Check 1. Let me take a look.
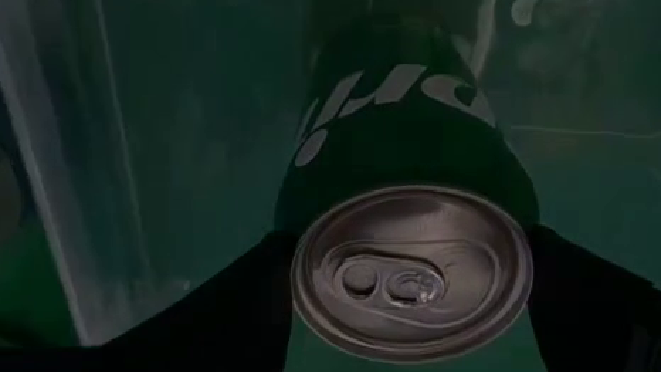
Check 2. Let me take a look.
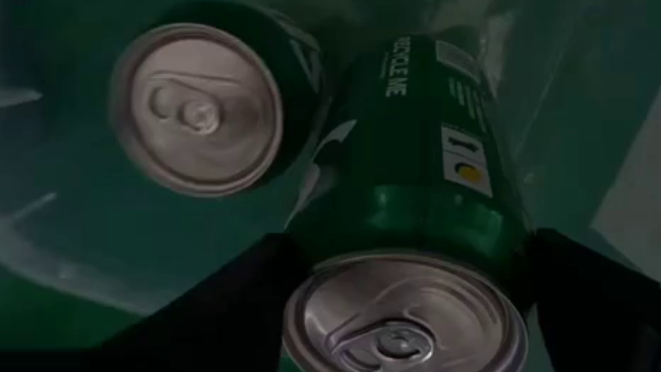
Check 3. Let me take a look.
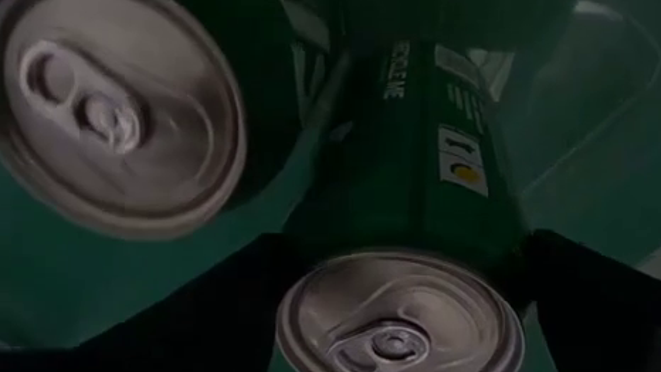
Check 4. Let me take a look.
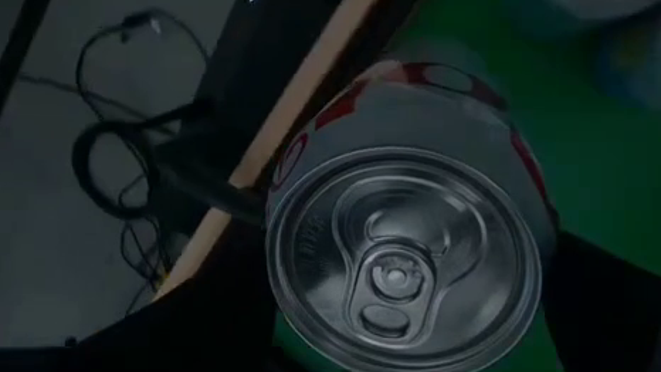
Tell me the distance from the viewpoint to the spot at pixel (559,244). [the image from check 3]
Estimated at 9.2 centimetres.

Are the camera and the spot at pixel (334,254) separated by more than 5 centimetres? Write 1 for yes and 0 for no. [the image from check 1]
1

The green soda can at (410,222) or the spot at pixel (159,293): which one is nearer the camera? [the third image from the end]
The green soda can at (410,222) is closest.

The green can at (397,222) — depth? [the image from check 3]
Around 9.1 centimetres.

